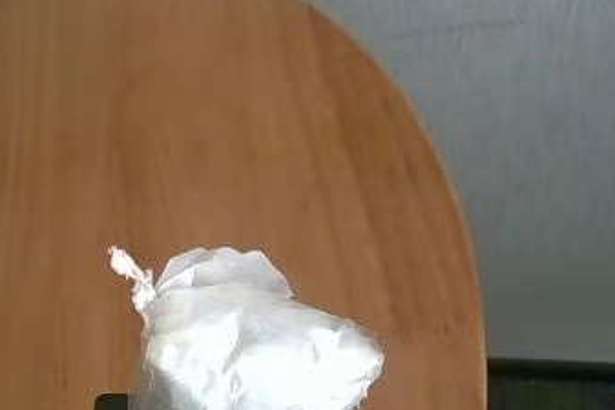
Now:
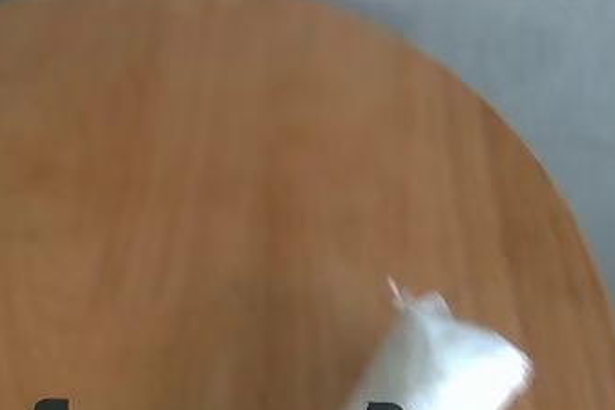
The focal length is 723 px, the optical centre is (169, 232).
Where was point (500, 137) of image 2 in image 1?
[330, 38]
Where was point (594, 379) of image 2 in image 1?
[438, 250]
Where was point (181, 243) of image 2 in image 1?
[44, 212]
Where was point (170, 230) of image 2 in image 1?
[32, 202]
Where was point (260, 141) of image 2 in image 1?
[106, 95]
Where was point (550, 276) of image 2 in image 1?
[389, 161]
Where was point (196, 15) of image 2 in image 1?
out of view
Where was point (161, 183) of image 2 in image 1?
[19, 158]
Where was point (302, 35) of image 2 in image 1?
out of view
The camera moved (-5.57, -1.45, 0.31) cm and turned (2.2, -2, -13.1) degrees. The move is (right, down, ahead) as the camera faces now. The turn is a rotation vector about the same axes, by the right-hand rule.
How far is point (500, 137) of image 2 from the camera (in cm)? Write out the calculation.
Same point in image 1: (330, 38)
Lens distortion: small
Without the rotation = (330, 38) rotated by (-2.2, 2, 13.1) degrees = (392, 110)
Parallax in x = 392 - 500 = -108 px
Pixels from centre = 392 - 169 = 223 px
Depth = (focal length · move right - pixels from centre · move ahead) / parallax = (723 · (-5.57) - 223 · 0.31) / (-108) = (-4027.11 - 69.13) / (-108) = -4096.24 / (-108) = 37.9 cm
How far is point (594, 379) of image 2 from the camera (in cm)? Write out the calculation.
Same point in image 1: (438, 250)
Lens distortion: small
Without the rotation = (438, 250) rotated by (-2.2, 2, 13.1) degrees = (453, 343)
Parallax in x = 453 - 594 = -141 px
Pixels from centre = 453 - 169 = 284 px
Depth = (focal length · move right - pixels from centre · move ahead) / parallax = (723 · (-5.57) - 284 · 0.31) / (-141) = (-4027.11 - 88.04) / (-141) = -4115.15 / (-141) = 29.2 cm
